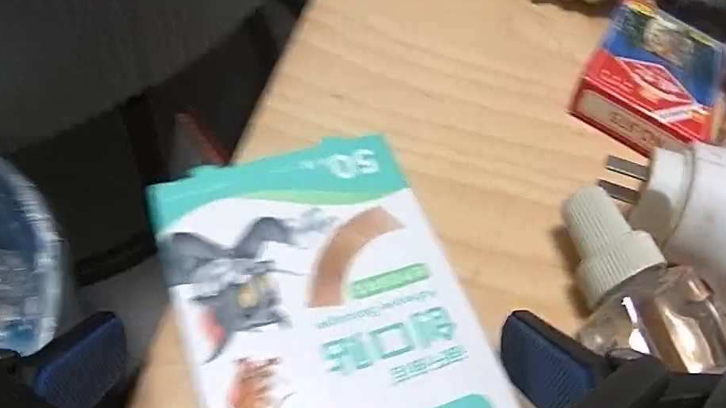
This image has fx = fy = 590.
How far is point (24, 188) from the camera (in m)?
0.344
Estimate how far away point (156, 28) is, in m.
0.417
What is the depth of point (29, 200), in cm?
34.0
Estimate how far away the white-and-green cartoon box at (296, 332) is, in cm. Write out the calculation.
Actual size ~ 7.4 cm
Opposite edges: (188, 362), (461, 289)
Size in the image = sqrt((461 - 188)**2 + (362 - 289)**2) = 283 px
Distance = focal length * actual size / size in the image = 590 * 7.4 / 283 = 15.4 cm
